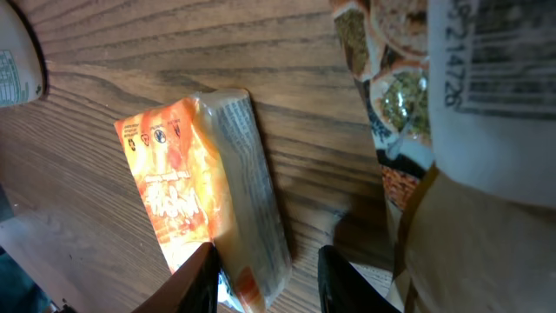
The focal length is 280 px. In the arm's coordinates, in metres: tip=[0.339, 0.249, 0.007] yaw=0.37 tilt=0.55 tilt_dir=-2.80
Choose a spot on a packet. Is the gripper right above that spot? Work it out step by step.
Packet: at (189, 142)
Going straight down, the gripper lands at: (274, 258)
Gap right in the image ≈ -0.022 m
Gap up in the image ≈ 0.041 m
Image right, in the arm's axes = (cos(yaw), sin(yaw)) = (cos(0.37), sin(0.37)) = (0.932, 0.362)
Image up, in the arm's axes = (-sin(yaw), cos(yaw)) = (-0.362, 0.932)
Move = gap right * image right + gap up * image up = -0.022 * (0.932, 0.362) + 0.041 * (-0.362, 0.932) = (-0.035, 0.030) m
Target = tip + move = (0.339, 0.249) + (-0.035, 0.030) = (0.304, 0.279) m
Length of the move = sqrt((-0.035)^2 + 0.030^2) = 0.046 m
Lined up (within 0.02 m)? 0.046 >= 0.02, so no
